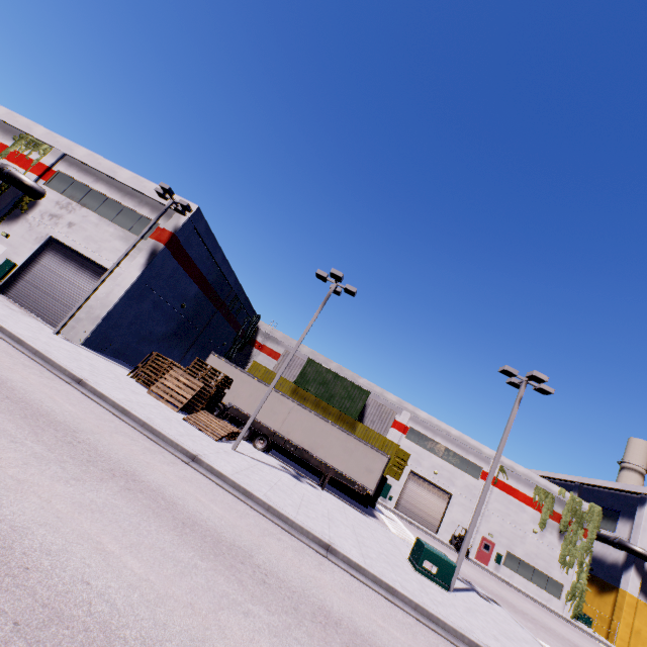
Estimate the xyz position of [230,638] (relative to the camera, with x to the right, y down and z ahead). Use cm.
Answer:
(-124, 421, 432)

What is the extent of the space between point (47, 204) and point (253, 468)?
2243cm

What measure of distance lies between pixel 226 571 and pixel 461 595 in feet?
41.7

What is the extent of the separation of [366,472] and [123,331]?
18.7m

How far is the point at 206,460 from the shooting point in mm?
10602

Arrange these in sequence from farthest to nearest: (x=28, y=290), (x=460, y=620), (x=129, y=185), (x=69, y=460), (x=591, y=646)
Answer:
1. (x=591, y=646)
2. (x=129, y=185)
3. (x=28, y=290)
4. (x=460, y=620)
5. (x=69, y=460)

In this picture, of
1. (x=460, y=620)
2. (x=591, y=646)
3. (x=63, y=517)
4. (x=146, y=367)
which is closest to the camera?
(x=63, y=517)

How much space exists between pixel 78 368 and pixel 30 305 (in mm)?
11091

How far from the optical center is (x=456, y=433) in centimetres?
3750

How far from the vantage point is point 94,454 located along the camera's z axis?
23.4 ft

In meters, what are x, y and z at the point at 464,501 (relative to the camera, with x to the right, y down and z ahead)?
(15.41, 19.49, 35.34)

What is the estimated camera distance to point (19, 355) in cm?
1086

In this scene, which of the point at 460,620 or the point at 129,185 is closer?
the point at 460,620

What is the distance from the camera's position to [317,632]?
18.4 ft

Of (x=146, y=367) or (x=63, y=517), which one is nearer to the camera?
(x=63, y=517)

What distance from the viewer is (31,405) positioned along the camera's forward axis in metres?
7.64

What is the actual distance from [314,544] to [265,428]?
444 inches

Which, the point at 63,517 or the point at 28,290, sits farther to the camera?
the point at 28,290

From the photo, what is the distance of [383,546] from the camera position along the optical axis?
545 inches

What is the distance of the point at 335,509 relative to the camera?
617 inches

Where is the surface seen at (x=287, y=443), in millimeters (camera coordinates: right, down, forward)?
(-2229, 7441, 20094)

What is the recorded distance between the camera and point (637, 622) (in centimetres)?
3212

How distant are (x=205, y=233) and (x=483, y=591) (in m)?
27.8
